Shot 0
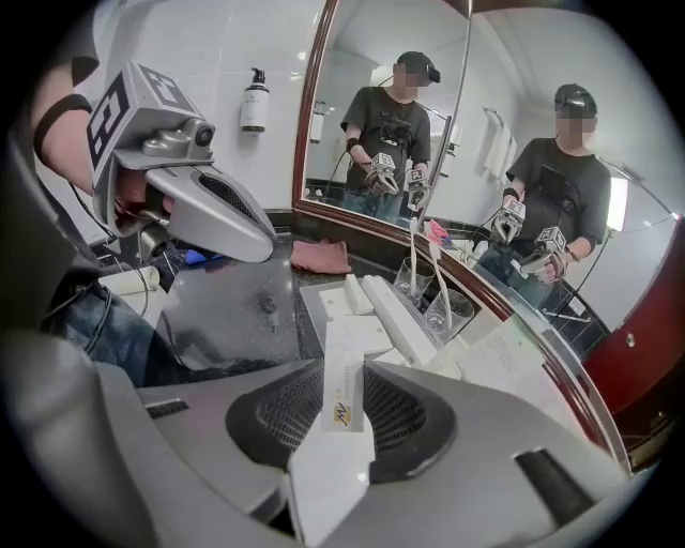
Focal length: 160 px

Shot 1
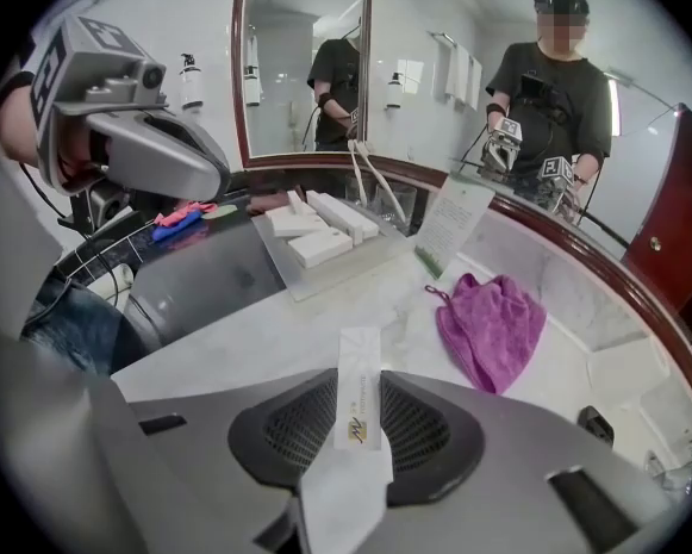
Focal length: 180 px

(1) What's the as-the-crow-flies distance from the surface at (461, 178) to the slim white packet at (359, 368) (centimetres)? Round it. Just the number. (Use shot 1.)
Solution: 29
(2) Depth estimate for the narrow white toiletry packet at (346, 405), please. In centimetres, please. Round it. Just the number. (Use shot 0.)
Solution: 10
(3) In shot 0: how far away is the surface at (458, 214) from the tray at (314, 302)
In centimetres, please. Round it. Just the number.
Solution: 116
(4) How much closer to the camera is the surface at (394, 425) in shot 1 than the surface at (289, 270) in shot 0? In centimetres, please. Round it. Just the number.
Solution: 32
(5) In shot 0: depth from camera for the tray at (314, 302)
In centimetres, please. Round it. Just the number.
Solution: 27
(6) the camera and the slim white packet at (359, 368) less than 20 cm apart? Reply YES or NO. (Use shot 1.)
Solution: YES.
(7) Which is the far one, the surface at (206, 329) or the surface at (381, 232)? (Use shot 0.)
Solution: surface at (381, 232)
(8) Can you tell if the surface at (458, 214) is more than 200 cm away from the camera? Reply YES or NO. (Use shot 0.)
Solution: NO.
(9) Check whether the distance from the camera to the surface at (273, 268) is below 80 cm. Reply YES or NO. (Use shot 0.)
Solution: YES.
